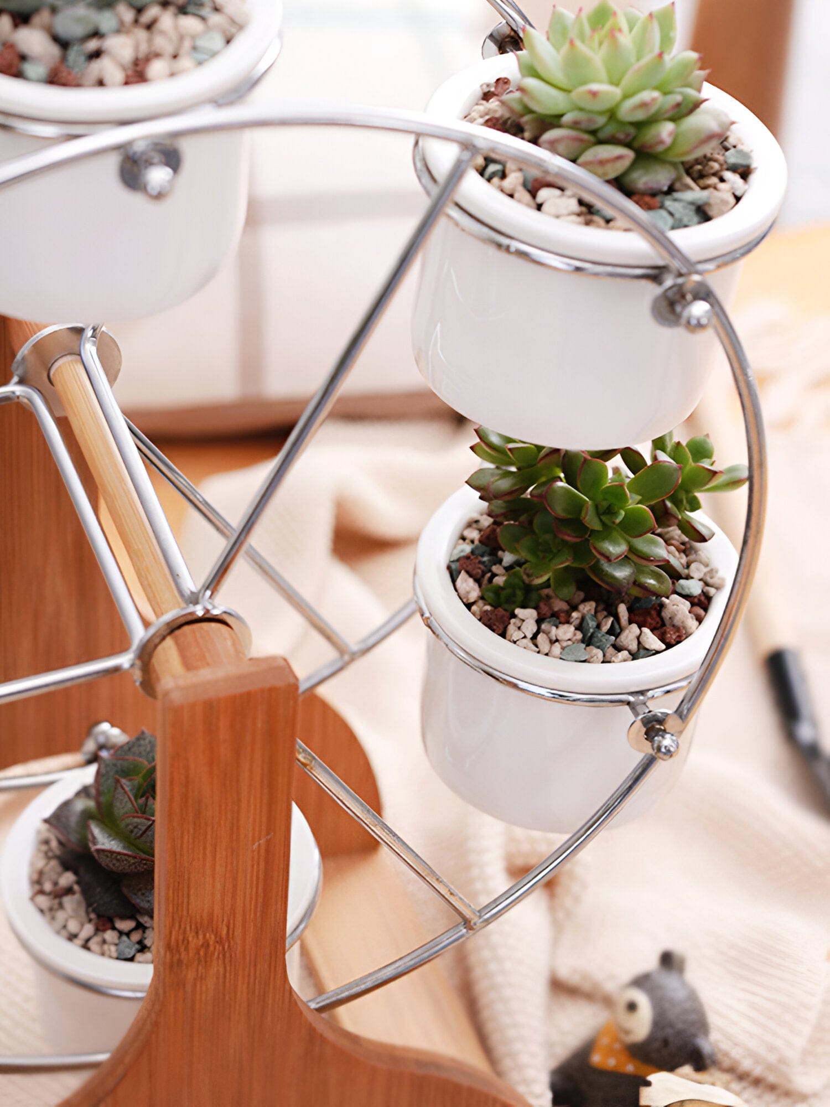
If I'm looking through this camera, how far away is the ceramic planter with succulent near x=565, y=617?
approx. 40.1cm

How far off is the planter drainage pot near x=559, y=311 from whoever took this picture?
approx. 34.2cm

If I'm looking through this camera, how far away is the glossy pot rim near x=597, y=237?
approx. 33.2cm

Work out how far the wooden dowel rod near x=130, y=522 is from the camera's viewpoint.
approx. 37.7cm

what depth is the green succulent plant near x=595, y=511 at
approx. 39.1cm

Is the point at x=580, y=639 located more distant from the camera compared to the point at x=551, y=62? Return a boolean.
true

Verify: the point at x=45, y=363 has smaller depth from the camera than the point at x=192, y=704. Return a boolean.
false

